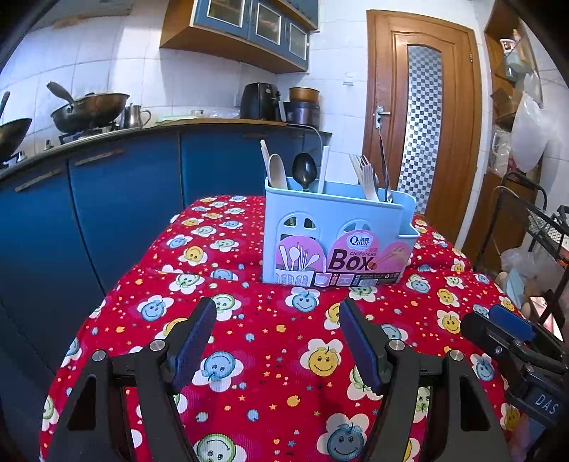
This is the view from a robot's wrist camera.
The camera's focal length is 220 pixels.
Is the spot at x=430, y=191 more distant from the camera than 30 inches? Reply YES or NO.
YES
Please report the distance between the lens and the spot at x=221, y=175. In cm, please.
82.3 centimetres from the camera.
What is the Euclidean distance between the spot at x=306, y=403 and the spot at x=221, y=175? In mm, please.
Just about 835 millimetres.
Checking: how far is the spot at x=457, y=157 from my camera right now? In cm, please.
About 103.5 centimetres.
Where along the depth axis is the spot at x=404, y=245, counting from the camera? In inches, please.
It's roughly 9.0 inches from the lens.
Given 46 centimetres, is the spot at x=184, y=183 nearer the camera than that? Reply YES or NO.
NO
